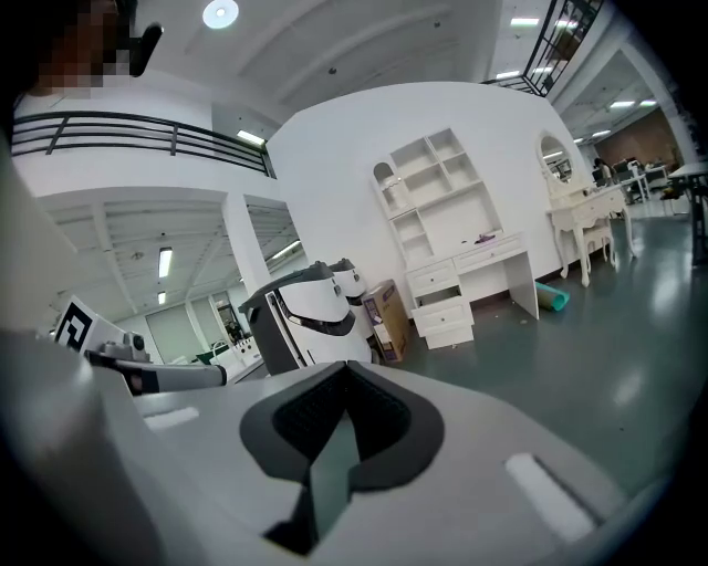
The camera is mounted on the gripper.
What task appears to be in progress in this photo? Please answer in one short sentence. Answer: A gripper appears to be facing a desk with an open drawer, although the exact task is not clear.
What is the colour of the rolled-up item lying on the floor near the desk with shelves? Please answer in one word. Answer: Turquoise
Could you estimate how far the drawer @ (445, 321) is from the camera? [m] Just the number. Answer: 1.02
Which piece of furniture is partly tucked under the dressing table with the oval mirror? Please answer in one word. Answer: Stool
